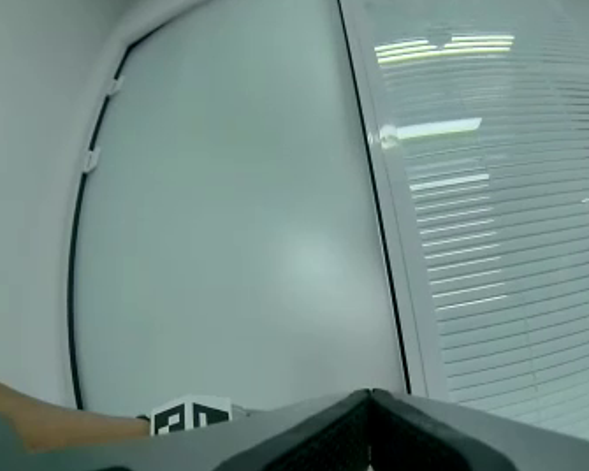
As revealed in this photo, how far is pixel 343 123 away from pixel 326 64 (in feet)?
0.635

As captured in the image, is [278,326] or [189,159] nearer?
[278,326]

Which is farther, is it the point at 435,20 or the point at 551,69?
the point at 435,20

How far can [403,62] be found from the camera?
0.492 meters

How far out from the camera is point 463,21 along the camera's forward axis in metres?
0.474

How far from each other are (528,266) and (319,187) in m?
0.401

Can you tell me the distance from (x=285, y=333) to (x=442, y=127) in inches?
18.73

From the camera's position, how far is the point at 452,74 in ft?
1.465

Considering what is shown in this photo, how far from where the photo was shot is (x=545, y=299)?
0.964 feet

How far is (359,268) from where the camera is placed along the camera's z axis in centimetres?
43.9

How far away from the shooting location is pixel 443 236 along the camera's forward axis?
379 mm

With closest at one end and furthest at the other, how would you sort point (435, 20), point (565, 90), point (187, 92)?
1. point (565, 90)
2. point (435, 20)
3. point (187, 92)

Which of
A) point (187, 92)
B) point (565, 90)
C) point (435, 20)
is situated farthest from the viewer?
point (187, 92)

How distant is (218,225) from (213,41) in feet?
2.110

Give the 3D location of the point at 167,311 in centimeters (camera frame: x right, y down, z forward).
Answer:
(-28.2, 16.0, 57.3)

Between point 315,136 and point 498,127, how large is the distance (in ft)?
1.192

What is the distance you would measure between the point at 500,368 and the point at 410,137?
1.412ft

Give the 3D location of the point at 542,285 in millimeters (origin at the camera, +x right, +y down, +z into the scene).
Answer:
(393, 76, 301)

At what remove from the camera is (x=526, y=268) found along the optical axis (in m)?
0.318

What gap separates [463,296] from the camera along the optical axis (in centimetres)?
34.7

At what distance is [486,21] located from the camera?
45.4 cm

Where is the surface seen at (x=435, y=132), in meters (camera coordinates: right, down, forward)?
(0.248, -0.197, 0.428)
